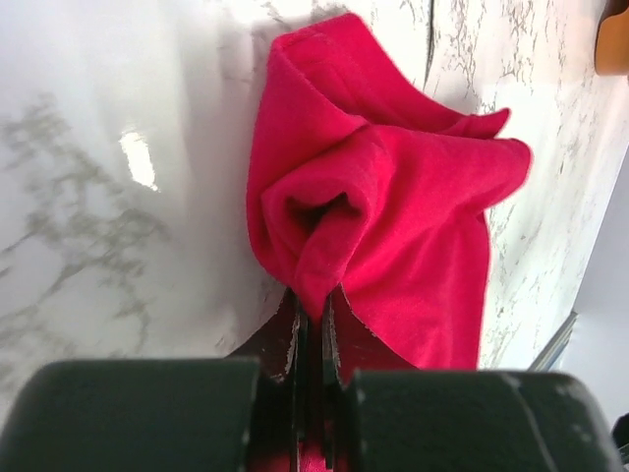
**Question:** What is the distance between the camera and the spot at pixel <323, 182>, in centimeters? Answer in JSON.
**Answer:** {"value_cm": 12.1}

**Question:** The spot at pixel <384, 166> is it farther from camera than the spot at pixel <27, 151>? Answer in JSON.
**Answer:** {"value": true}

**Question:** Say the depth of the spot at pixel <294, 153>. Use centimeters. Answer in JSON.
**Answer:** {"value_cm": 12.6}

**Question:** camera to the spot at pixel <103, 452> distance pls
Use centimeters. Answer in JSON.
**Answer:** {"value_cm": 2.9}

